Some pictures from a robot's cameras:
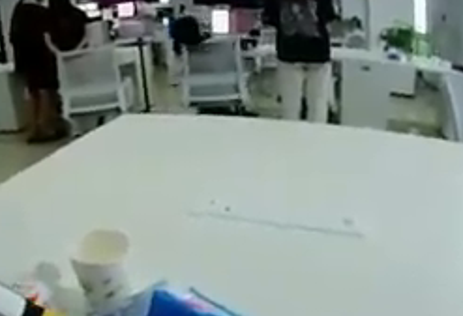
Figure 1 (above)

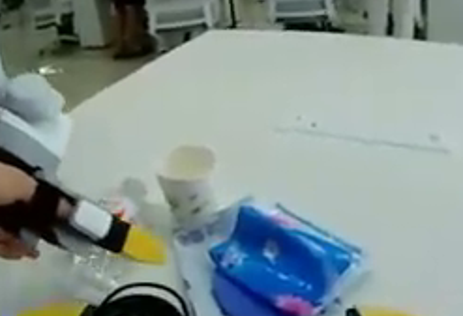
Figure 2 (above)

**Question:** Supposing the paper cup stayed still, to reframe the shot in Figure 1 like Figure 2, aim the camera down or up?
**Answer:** down

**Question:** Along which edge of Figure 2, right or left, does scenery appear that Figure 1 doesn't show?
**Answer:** left

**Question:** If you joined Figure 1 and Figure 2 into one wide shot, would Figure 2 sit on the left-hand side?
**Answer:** yes

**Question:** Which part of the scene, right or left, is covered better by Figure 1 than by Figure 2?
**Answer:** right

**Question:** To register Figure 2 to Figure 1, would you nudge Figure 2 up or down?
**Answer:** down

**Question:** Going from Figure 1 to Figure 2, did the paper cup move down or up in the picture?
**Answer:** up

